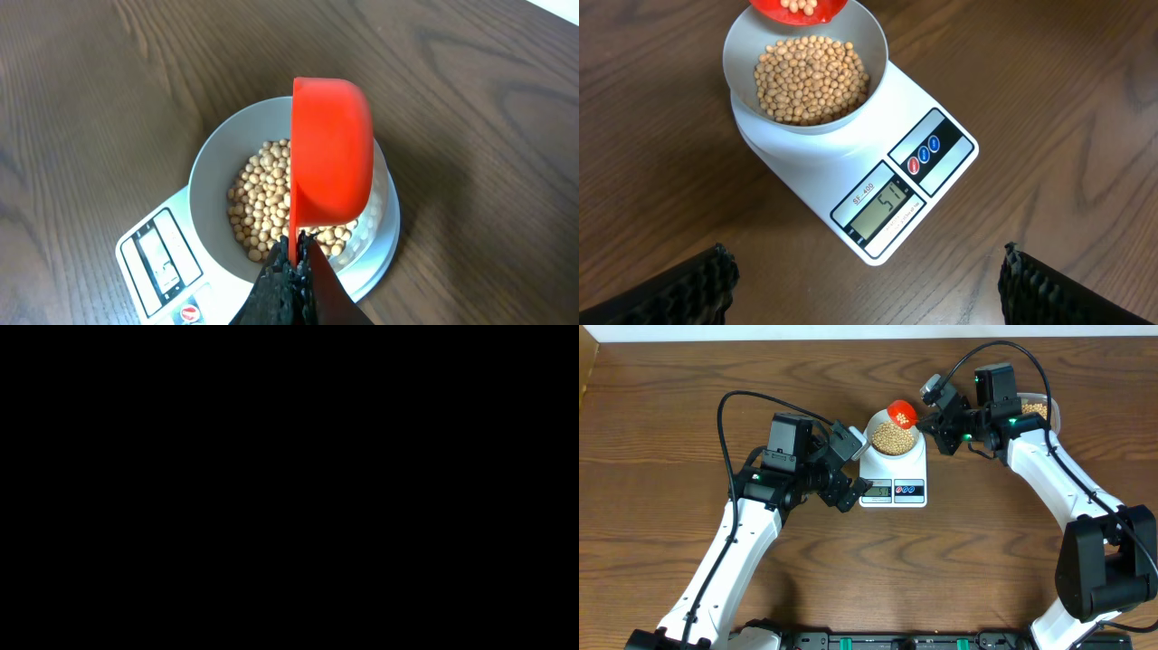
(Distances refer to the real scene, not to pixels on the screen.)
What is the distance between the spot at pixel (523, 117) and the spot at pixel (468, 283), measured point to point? 6.0 inches
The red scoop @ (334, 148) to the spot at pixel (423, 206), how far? 6.7 inches
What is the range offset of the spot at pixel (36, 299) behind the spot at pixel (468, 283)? 2.0 inches
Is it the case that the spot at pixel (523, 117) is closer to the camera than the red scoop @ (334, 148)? no
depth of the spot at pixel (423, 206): 9.2 inches
